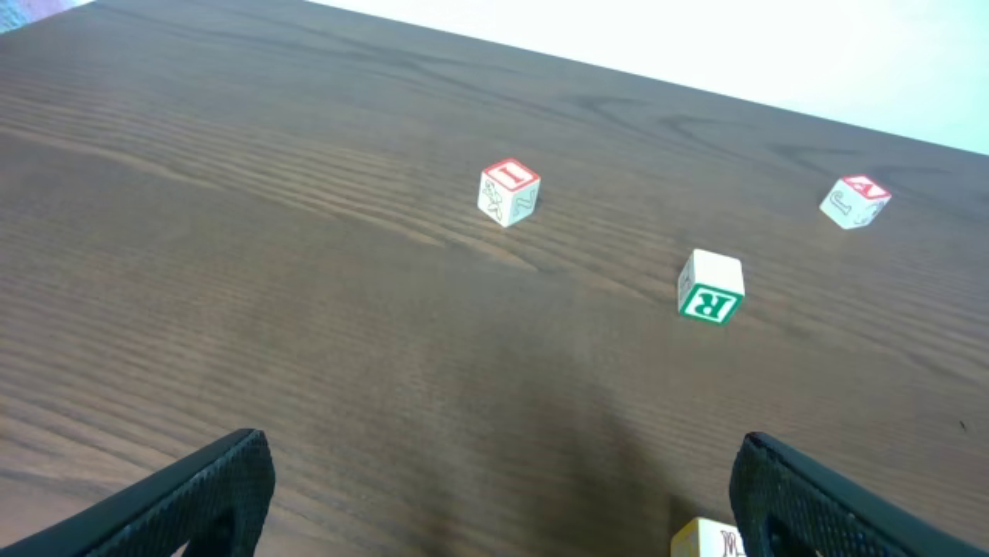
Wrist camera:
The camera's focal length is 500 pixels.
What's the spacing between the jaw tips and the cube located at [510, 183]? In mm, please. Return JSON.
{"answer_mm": 257}
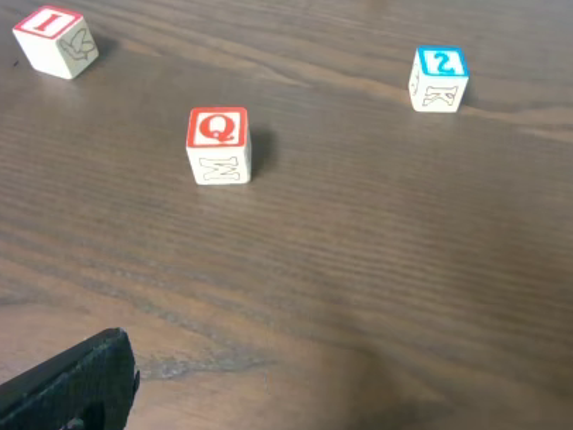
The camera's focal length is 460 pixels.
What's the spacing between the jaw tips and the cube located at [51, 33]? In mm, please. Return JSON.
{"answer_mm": 291}
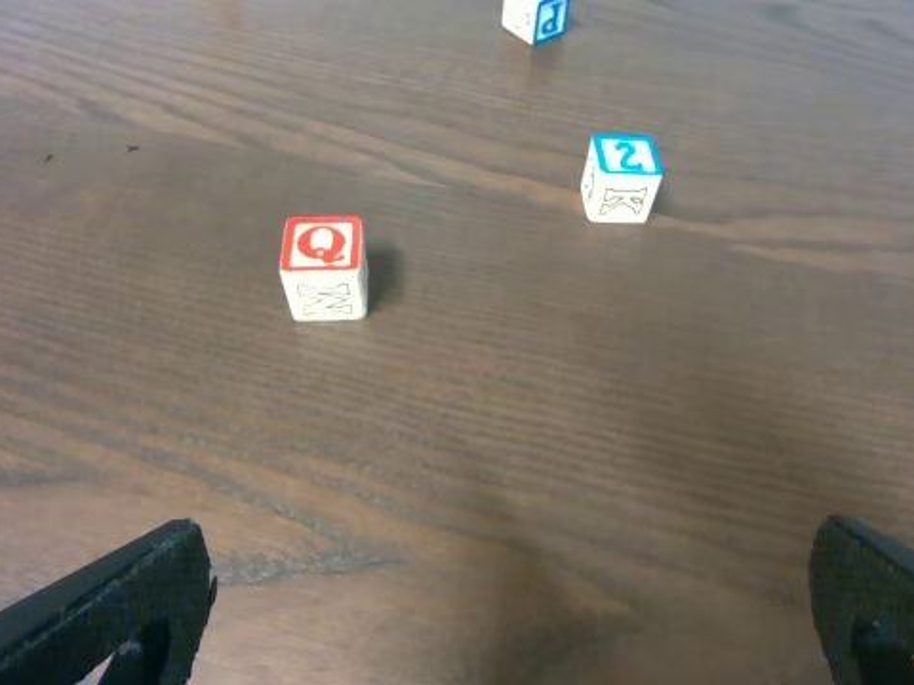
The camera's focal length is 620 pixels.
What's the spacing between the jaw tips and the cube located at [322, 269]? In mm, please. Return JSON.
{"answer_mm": 165}
